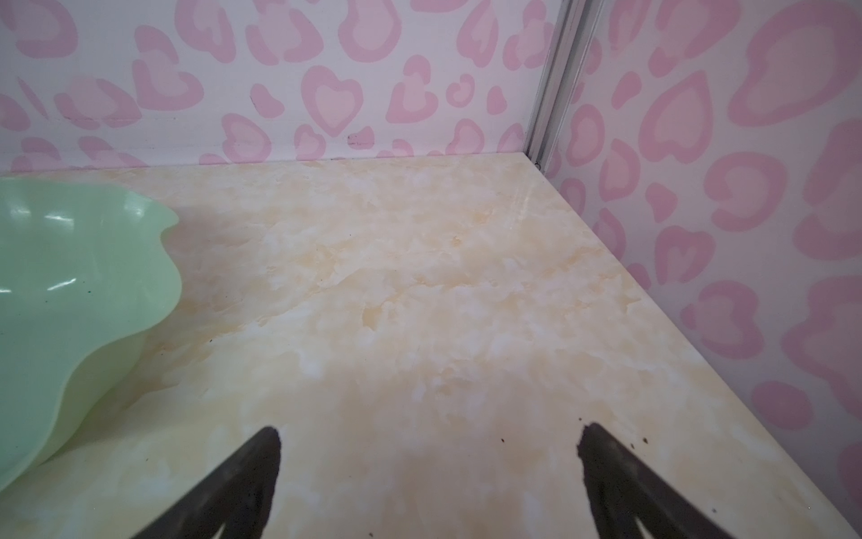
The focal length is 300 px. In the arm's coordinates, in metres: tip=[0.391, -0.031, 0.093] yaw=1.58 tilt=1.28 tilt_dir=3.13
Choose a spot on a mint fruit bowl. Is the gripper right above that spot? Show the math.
Mint fruit bowl: at (91, 285)
Going straight down, the gripper lands at: (417, 504)
Error right in the image ≈ -0.237 m
Error up in the image ≈ 0.119 m
Image right, in the arm's axes = (cos(yaw), sin(yaw)) = (cos(1.58), sin(1.58)) = (-0.009, 1.000)
Image up, in the arm's axes = (-sin(yaw), cos(yaw)) = (-1.000, -0.009)
Move = error right × image right + error up × image up = -0.237 × (-0.009, 1.000) + 0.119 × (-1.000, -0.009) = (-0.117, -0.238) m
Target = tip + move = (0.391, -0.031) + (-0.117, -0.238) = (0.274, -0.269) m
Length of the move = √((-0.117)² + (-0.238)²) = 0.265 m
Lined up (within 0.02 m)? 0.265 ≥ 0.02, so no
